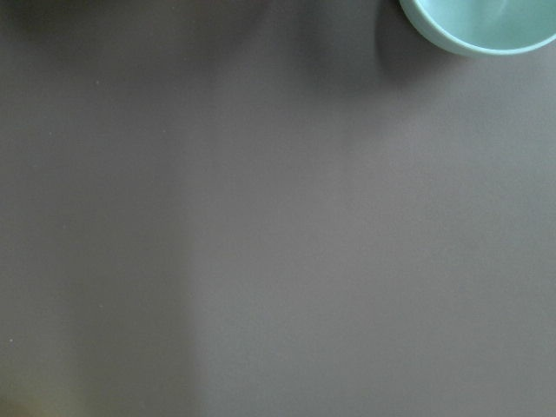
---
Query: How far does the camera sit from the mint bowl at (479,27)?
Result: 295 mm
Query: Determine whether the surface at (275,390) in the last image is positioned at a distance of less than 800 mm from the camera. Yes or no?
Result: Yes
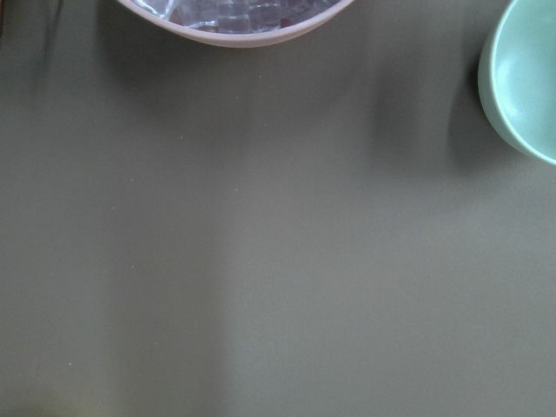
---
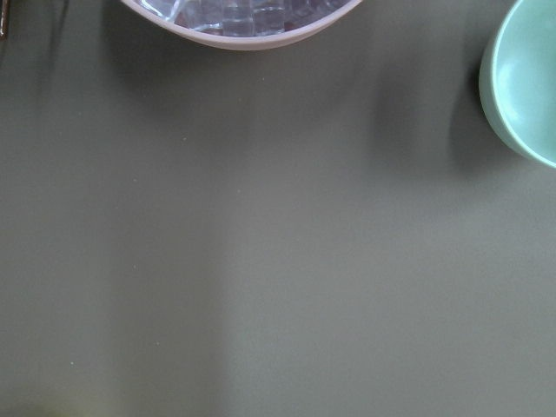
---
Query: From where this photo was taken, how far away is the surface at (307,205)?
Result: 318 mm
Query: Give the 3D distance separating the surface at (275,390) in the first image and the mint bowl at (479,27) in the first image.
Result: 316 mm
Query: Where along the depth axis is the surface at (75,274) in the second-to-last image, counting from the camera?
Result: 318 mm
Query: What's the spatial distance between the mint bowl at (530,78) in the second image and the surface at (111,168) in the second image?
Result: 326 mm
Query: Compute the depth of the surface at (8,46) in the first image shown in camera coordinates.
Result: 282 mm
